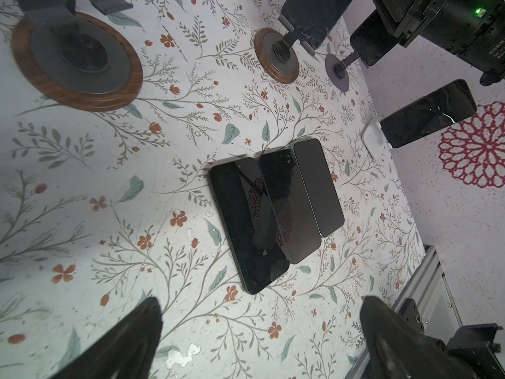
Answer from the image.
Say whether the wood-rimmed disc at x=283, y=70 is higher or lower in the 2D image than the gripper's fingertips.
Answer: Higher.
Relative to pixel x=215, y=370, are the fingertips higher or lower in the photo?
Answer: Higher.
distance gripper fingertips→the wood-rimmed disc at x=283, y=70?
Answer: 35.2 cm.
